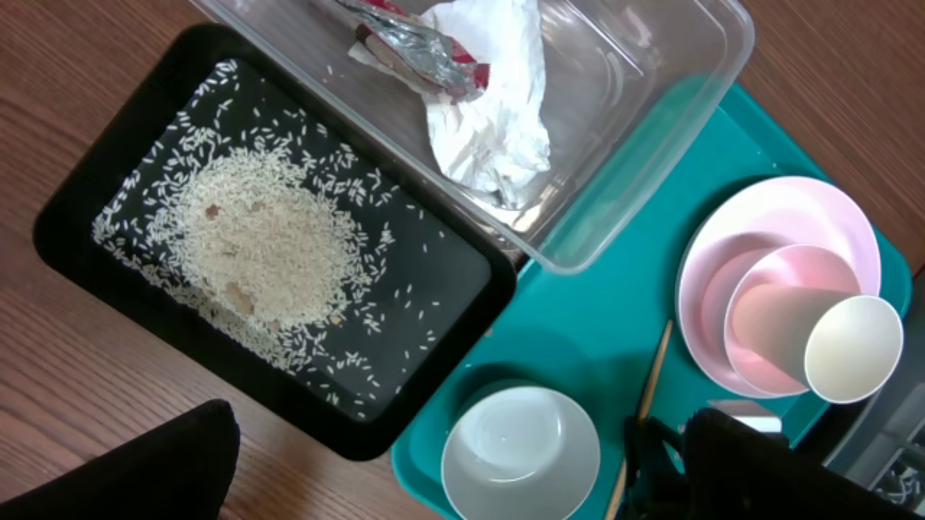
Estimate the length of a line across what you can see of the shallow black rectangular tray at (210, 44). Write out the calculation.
Physical size ≈ 29.1 cm
Edge pixels: (111, 124), (441, 382)
Apparent size = √((441 − 111)² + (382 − 124)²) = 419 px
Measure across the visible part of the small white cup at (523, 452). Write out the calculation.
Physical size ≈ 11.8 cm
Edge pixels: (444, 452), (599, 452)
Apparent size = 599 − 444 = 155 px
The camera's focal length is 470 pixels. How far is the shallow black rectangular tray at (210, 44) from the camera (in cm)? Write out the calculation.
Distance = focal length × physical size ÷ apparent size = 470 × 29.1 ÷ 419 = 32.6 cm
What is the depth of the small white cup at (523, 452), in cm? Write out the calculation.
Distance = focal length × physical size ÷ apparent size = 470 × 11.8 ÷ 155 = 35.8 cm
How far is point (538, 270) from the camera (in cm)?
37.3
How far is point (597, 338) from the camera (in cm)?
39.0
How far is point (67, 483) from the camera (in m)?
0.060
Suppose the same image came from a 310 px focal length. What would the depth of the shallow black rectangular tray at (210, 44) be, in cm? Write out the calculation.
Distance = focal length × physical size ÷ apparent size = 310 × 29.1 ÷ 419 = 21.5 cm
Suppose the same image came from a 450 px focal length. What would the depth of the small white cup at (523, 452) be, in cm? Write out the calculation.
Distance = focal length × physical size ÷ apparent size = 450 × 11.8 ÷ 155 = 34.3 cm
